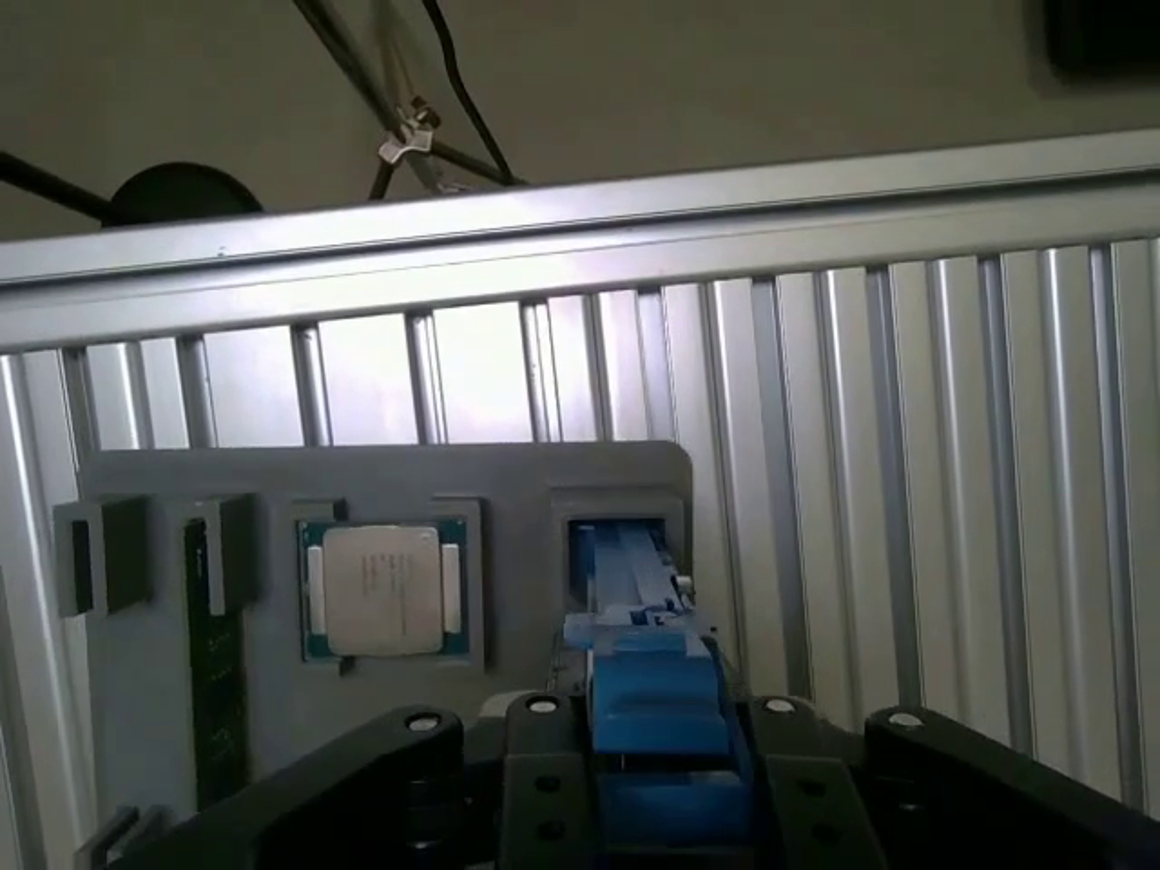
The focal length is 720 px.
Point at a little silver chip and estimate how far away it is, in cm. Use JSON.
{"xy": [381, 570], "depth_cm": 23.2}
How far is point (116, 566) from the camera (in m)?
0.23
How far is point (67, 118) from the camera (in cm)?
105.0
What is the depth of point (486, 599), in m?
0.24
